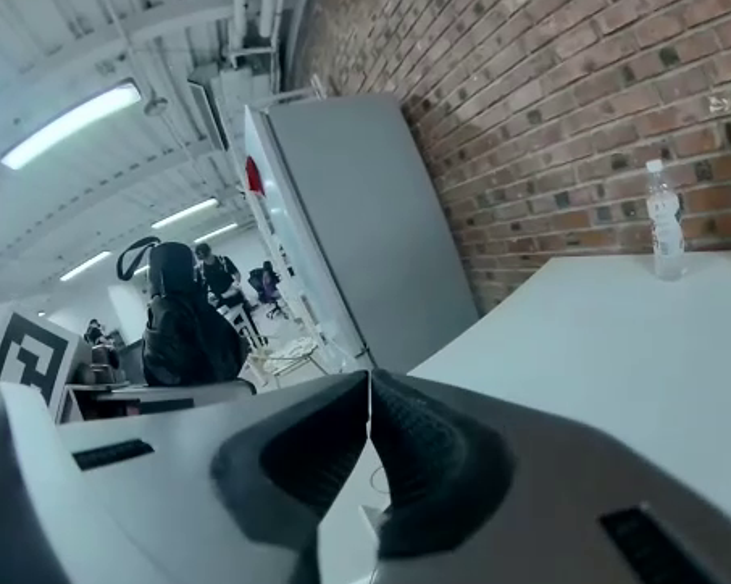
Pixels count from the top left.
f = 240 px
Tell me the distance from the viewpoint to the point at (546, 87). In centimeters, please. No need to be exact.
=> 38 cm.
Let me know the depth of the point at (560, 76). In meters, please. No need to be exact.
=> 0.33 m.
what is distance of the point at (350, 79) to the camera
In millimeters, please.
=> 976 mm.
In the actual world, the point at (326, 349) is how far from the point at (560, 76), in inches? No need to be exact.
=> 55 in.
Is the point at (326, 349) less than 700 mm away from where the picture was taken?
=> No.
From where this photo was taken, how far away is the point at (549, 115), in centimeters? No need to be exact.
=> 42 cm.
